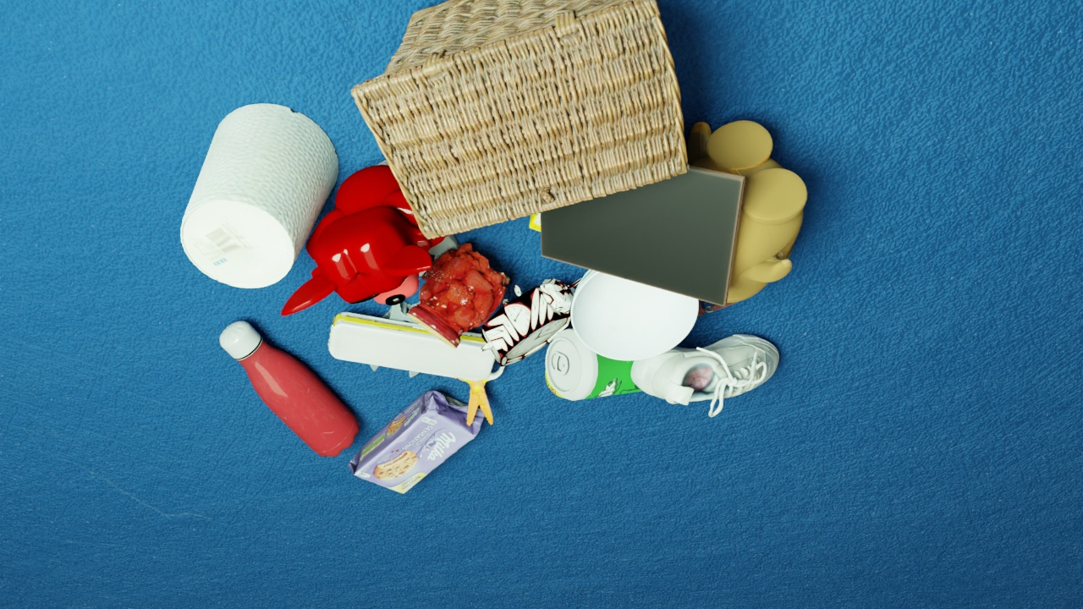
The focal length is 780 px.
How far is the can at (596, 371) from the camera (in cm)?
97.9
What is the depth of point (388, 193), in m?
0.891
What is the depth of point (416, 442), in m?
1.101
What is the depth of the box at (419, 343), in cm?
98.9
